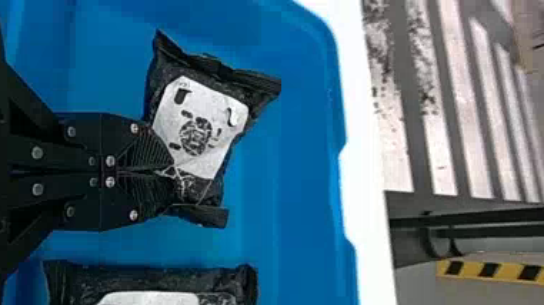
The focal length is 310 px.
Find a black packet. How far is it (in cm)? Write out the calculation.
Position in the image: (124, 304)
Edge pixels: (50, 301), (256, 301)
Apparent size = 256 - 50 = 206 px
Actual size: about 12.4 cm
Distance = focal length * actual size / apparent size = 310 * 12.4 / 206 = 18.7 cm
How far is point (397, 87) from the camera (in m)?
2.18
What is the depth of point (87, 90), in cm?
22.0
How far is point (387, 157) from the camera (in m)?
1.92
